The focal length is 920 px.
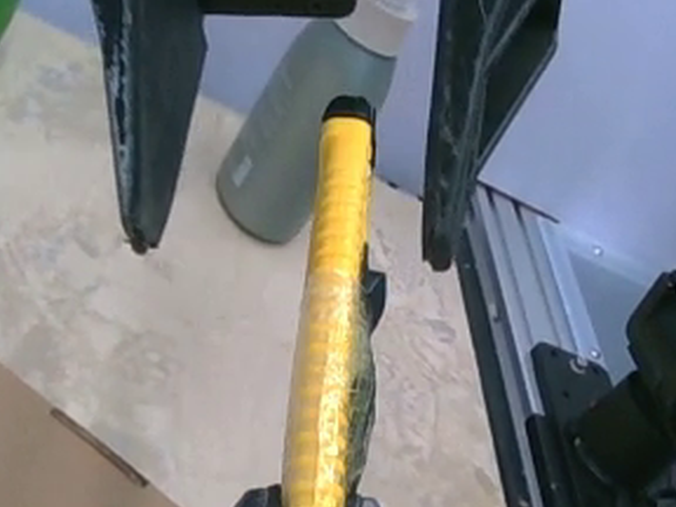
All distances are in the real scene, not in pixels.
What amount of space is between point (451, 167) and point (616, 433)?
1.441ft

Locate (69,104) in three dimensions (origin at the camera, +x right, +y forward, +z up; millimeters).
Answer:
(-170, 596, 93)

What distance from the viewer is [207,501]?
426 millimetres

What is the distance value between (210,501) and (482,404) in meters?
0.234

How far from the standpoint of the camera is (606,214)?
85.2cm

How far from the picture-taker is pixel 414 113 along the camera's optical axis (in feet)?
2.523

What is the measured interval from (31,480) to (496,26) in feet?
0.836

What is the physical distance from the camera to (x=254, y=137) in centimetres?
58.4

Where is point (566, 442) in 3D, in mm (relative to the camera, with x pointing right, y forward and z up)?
(152, 594, -126)

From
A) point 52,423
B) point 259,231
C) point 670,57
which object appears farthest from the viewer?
point 670,57

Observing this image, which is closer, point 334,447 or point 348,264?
point 334,447

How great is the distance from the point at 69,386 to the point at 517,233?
0.466 meters

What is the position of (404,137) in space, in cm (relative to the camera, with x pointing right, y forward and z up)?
(5.6, 78.1, 9.5)

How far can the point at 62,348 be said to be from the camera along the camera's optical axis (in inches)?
17.63

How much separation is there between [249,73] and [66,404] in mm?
381

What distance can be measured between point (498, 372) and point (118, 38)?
1.625 ft

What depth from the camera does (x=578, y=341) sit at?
71.6 cm

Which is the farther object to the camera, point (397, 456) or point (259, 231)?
point (259, 231)

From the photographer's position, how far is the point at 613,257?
33.76 inches

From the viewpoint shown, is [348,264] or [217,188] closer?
[348,264]

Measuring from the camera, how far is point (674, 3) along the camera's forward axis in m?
0.731

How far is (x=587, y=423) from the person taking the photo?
594mm

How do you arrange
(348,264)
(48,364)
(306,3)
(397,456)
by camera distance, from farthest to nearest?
(397,456) → (48,364) → (306,3) → (348,264)
